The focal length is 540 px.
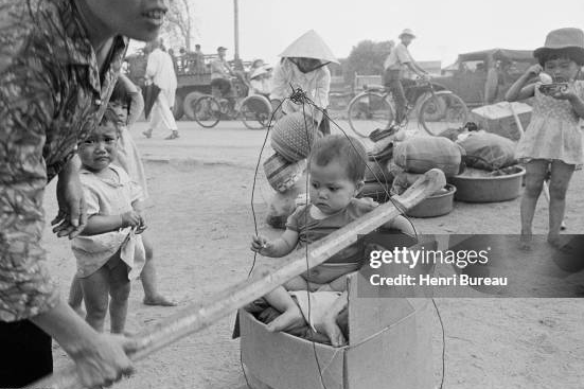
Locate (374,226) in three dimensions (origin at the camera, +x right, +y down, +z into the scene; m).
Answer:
(0.29, 0.11, 1.91)

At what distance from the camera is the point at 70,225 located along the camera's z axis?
5.04 ft

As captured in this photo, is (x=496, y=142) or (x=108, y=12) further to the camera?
(x=496, y=142)

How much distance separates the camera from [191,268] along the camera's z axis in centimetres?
344

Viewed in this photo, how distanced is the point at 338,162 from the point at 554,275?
1.78 m

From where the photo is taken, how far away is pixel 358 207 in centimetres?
222

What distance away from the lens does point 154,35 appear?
3.52 ft

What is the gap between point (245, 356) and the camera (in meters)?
2.03

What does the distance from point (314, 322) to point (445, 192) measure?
2785mm

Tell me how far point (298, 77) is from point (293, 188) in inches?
46.5

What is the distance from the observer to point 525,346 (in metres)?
2.33

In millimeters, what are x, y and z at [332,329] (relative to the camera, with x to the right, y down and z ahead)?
(136, 453, 1824)

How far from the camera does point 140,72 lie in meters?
15.7

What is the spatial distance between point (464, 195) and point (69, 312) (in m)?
4.13

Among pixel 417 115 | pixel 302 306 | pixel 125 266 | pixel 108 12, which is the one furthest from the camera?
pixel 417 115

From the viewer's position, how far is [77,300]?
269cm

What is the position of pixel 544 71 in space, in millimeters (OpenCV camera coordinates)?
(1655, -807, 3535)

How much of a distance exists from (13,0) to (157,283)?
2.34m

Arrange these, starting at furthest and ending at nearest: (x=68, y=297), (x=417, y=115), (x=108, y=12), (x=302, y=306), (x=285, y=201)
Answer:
1. (x=417, y=115)
2. (x=285, y=201)
3. (x=68, y=297)
4. (x=302, y=306)
5. (x=108, y=12)

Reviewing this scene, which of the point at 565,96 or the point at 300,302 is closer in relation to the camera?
the point at 300,302

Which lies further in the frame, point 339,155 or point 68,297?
point 68,297

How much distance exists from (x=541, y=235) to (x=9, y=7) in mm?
3628

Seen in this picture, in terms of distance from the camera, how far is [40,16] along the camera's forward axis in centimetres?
96
